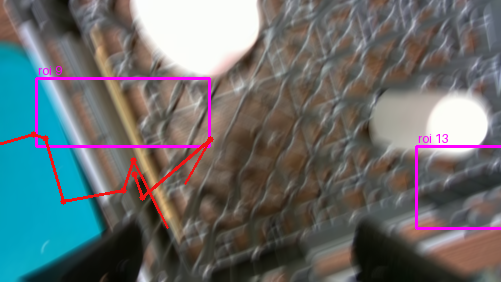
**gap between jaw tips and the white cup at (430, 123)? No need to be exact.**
approximately 212 millimeters

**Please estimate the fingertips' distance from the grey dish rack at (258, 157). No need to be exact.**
approximately 238 millimeters

